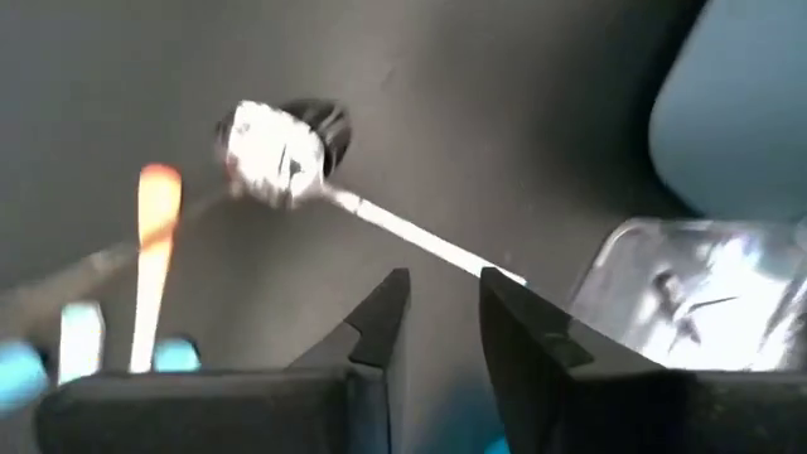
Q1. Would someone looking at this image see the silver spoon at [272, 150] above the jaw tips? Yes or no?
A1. Yes

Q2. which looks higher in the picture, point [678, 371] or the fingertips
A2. The fingertips

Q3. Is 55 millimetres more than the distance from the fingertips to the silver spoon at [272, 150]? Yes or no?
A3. No

